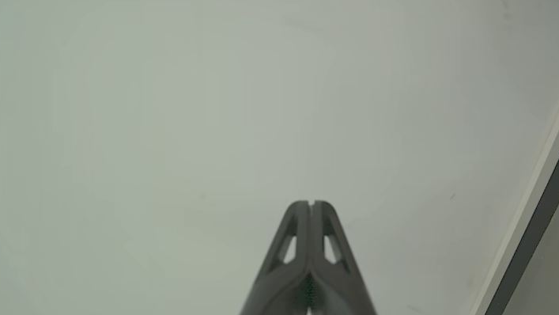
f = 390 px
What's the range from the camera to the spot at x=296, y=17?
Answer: 0.513 metres from the camera.
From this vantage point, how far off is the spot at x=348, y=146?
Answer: Approximately 0.594 metres.
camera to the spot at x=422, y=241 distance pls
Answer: Estimated at 0.678 metres.
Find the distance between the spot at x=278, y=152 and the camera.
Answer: The camera is 0.602 metres from the spot at x=278, y=152.
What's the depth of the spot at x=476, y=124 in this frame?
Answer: Close to 0.574 metres.
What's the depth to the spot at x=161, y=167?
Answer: I'd estimate 0.617 metres.
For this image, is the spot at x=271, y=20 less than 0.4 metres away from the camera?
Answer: no
